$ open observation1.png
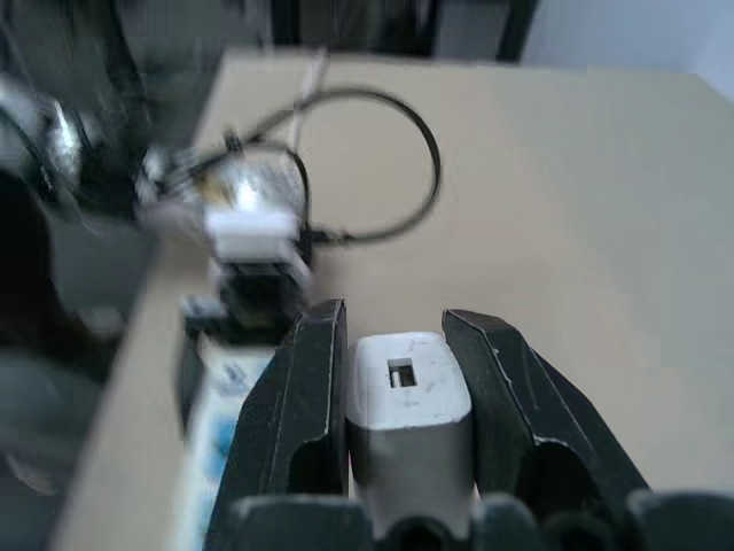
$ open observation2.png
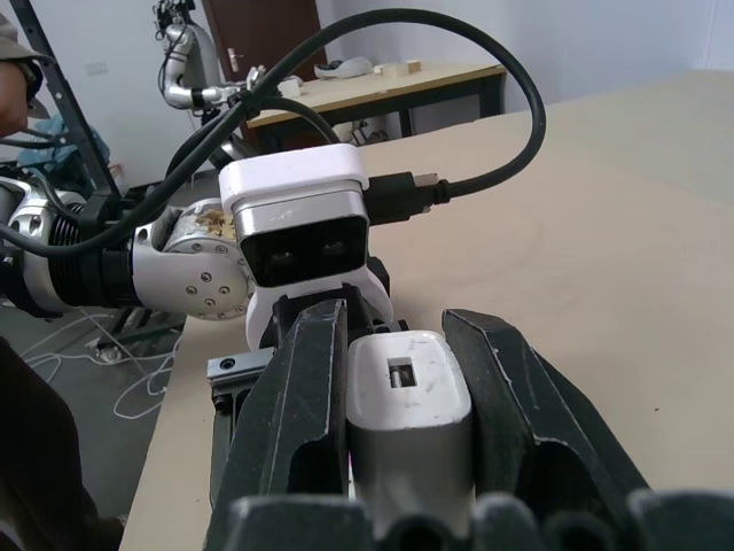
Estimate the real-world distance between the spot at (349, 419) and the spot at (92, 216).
Approximately 21.6 cm.

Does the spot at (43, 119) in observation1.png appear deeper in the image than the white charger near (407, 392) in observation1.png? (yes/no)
yes

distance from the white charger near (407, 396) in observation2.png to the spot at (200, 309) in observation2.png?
Around 19.4 cm, point to point.

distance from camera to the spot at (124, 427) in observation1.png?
Around 26.4 cm.

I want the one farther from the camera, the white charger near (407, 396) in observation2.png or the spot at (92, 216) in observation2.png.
The spot at (92, 216) in observation2.png is more distant.

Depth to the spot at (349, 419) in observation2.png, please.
It's roughly 7.4 cm from the lens.

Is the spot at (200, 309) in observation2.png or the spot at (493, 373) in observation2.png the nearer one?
The spot at (493, 373) in observation2.png is in front.

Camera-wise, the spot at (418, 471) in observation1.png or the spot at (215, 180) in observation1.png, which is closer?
The spot at (418, 471) in observation1.png sits closer.

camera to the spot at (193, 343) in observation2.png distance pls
It's roughly 27.7 cm from the lens.

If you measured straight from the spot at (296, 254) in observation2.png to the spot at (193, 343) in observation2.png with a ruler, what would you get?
I'd say 15.7 cm.

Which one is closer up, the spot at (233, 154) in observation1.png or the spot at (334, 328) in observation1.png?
the spot at (334, 328) in observation1.png

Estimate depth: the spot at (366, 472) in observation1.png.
The depth is 7.6 cm.

